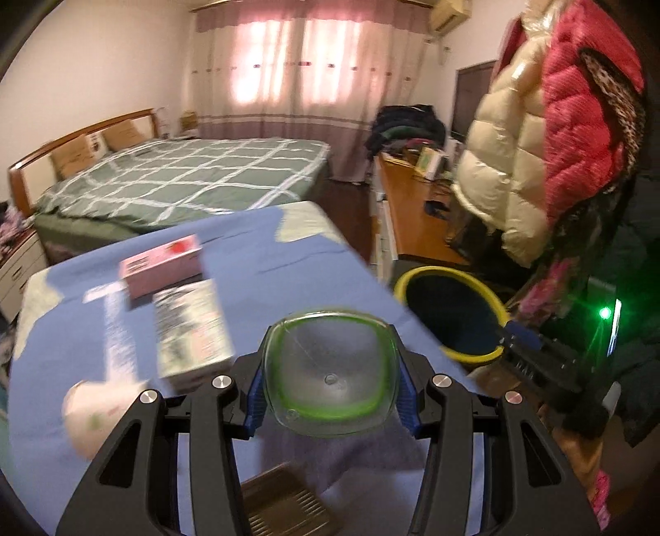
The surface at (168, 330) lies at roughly 22 centimetres from the camera.
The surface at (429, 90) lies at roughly 220 centimetres from the camera.
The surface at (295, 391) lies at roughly 8 centimetres from the camera.
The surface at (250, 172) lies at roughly 127 centimetres from the camera.
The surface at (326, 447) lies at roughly 18 centimetres from the camera.
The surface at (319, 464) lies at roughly 17 centimetres from the camera.
